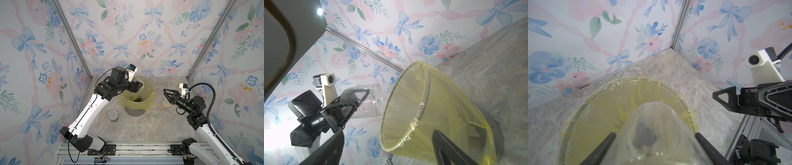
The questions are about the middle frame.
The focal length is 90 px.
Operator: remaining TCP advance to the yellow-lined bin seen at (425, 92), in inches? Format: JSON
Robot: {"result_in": 3.6}
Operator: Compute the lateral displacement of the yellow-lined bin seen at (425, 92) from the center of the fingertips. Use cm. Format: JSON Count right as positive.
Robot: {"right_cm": 6.8}
